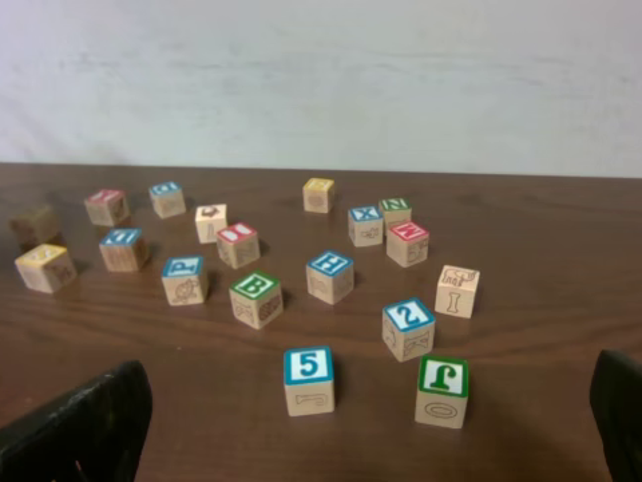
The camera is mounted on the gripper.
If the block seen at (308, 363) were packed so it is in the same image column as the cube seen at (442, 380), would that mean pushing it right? yes
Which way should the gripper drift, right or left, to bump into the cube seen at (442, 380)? right
